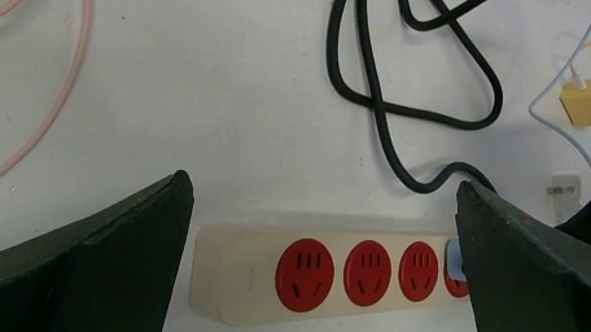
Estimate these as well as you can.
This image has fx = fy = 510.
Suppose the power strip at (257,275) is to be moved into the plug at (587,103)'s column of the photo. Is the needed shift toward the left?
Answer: no
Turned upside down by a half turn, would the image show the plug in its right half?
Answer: no
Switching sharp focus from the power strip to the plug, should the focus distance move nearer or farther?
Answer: farther
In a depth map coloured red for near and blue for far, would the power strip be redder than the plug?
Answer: yes
